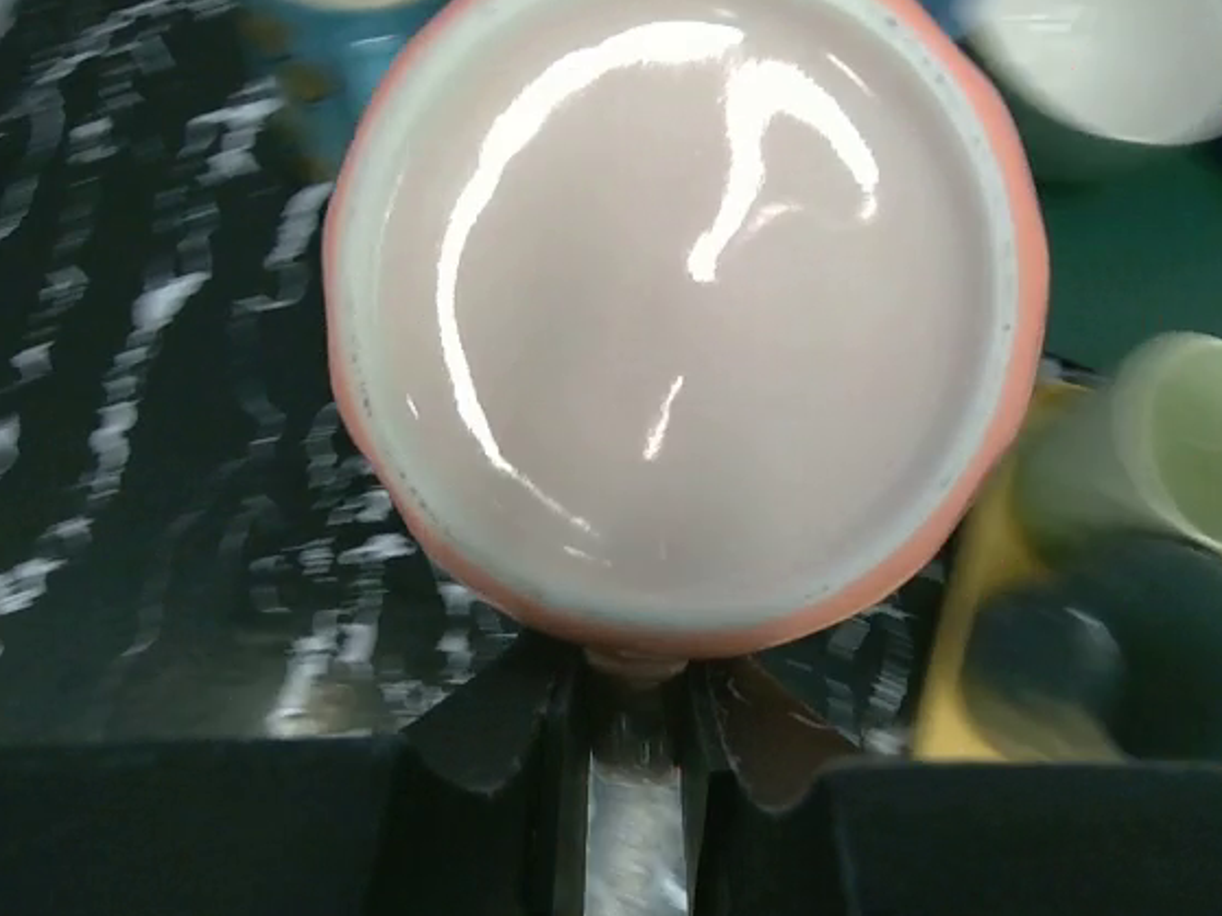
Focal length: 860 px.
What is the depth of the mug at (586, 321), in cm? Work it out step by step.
True span ≈ 7.5 cm
Edge pixels: (329, 321), (1041, 321)
Span in the image = 1041 − 329 = 712 px
Distance = focal length × true span / span in the image = 860 × 7.5 / 712 = 9.1 cm
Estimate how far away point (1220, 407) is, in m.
0.350
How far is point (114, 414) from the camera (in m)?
0.330
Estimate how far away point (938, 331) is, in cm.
8.8
